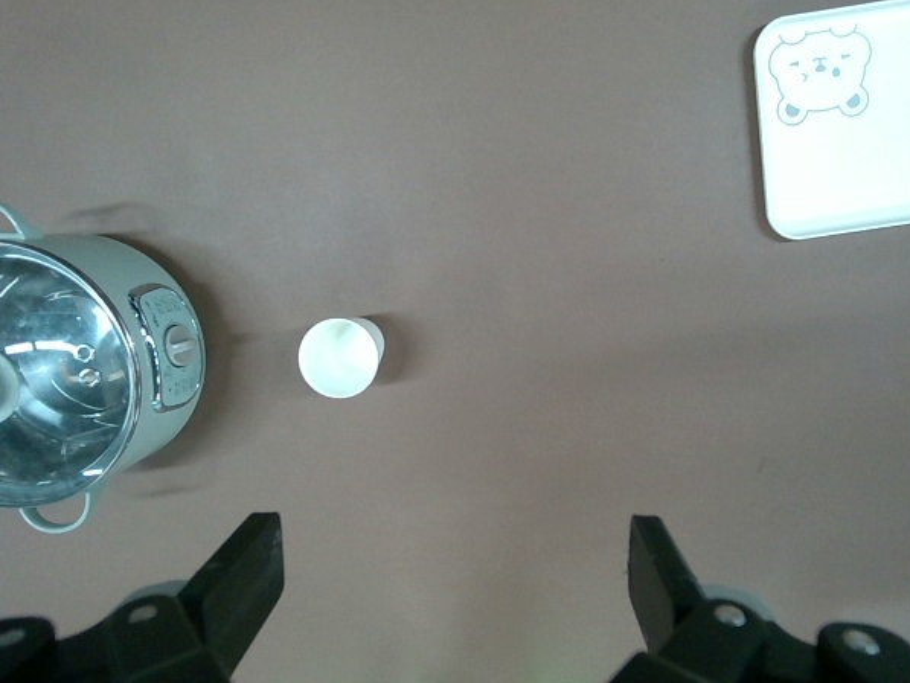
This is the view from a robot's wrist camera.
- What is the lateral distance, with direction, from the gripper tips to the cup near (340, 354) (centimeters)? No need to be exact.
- Close to 14 centimeters to the left.
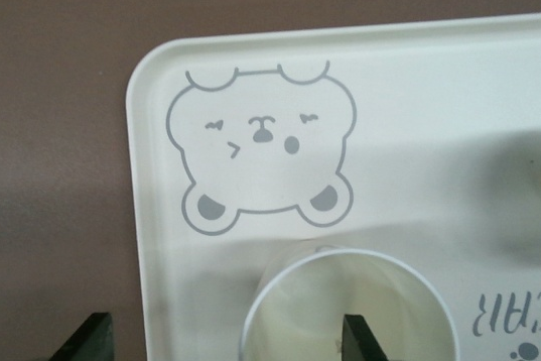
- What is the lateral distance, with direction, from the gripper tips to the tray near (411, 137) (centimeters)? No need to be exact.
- Close to 10 centimeters to the right.
